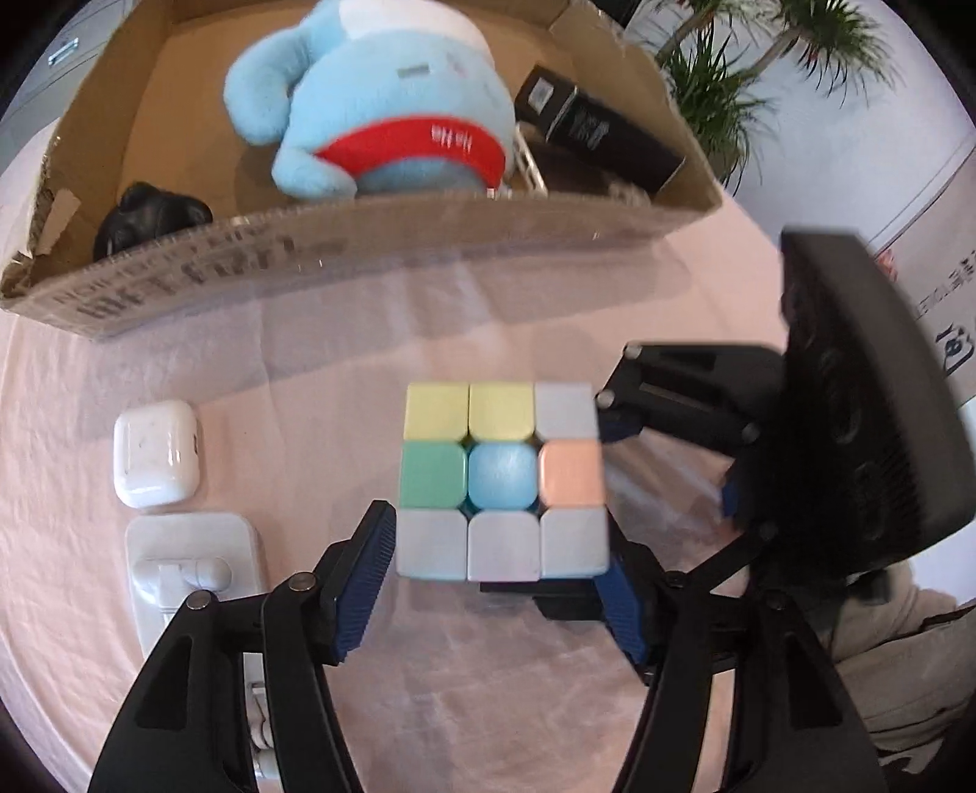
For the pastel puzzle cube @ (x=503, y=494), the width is 0.053 meters.
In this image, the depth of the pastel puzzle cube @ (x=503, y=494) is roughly 0.094 meters.
